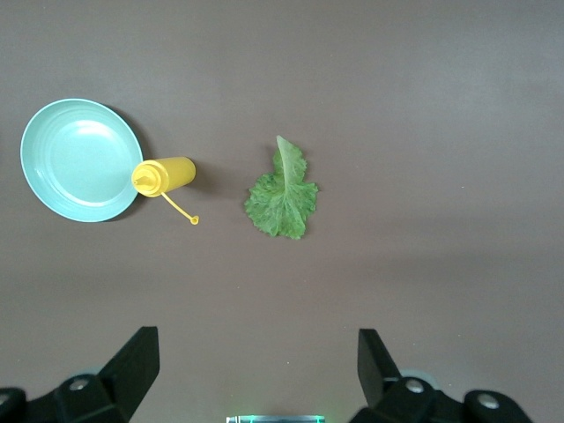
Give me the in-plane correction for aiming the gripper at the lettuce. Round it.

1 centimeter to the right / 4 centimeters up

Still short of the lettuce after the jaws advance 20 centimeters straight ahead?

Yes

